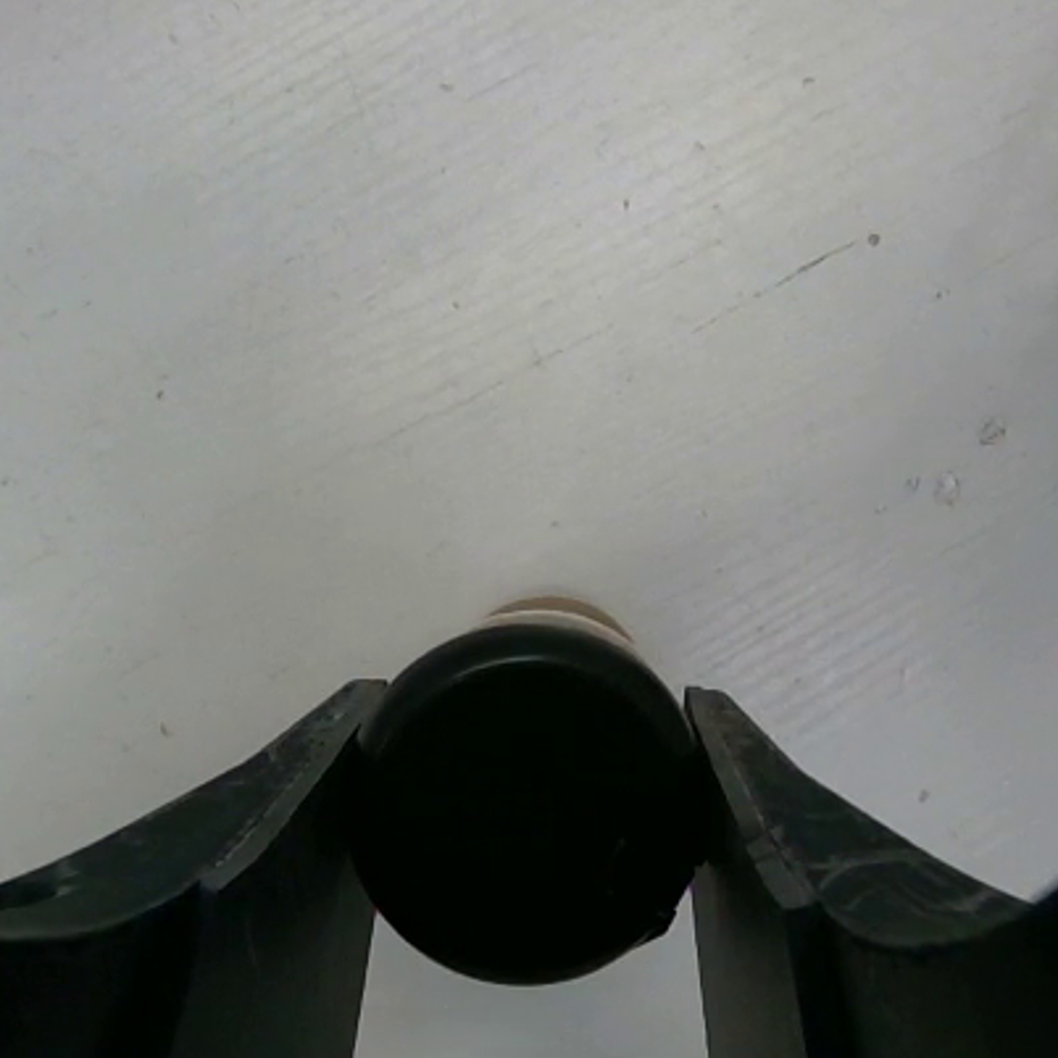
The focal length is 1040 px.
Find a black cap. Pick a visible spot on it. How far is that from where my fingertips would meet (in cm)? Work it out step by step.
Where the fingertips would meet: at (538, 710), depth ≈ 14.9 cm
Black cap: at (530, 796), depth ≈ 12.1 cm
Forward = object depth − fingertip depth = 12.1 − 14.9 = -2.8 cm
Right of the fingertips ≈ 0.0 cm
Down from the fingertips ≈ 0.7 cm
Total distance = √(forward² + right² + down²) = √((-2.8)² + 0.0² + 0.7²) = 2.9 cm
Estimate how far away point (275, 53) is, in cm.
20.9
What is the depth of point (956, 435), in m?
0.22
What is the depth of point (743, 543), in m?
0.22
